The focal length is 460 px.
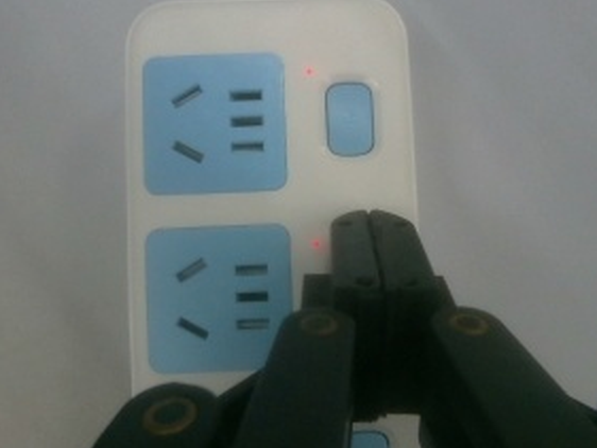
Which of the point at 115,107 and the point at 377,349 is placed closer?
the point at 377,349

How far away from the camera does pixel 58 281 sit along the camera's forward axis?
0.143 m

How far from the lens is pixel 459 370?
60mm

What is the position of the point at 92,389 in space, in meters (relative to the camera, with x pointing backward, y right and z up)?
(-0.141, -0.061, -0.049)

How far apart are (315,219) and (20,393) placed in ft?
0.347

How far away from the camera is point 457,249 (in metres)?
0.138

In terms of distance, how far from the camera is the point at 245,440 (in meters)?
0.051

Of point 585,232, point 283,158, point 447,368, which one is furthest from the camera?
point 585,232

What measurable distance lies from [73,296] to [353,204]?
3.57 inches

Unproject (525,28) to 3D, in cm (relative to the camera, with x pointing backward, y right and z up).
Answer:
(-14.0, 7.2, 6.2)

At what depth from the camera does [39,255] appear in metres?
0.144

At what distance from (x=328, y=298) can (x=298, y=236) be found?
30 mm

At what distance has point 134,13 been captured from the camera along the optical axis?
0.145 m

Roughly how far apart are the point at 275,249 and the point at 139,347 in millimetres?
39

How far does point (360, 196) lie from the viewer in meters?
0.111

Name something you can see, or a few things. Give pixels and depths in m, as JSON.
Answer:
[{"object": "small red light", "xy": [317, 245], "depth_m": 0.110}, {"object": "power strip", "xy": [228, 209], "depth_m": 0.112}]

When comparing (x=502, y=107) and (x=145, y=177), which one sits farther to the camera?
(x=502, y=107)

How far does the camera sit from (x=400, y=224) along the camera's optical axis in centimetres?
10.4
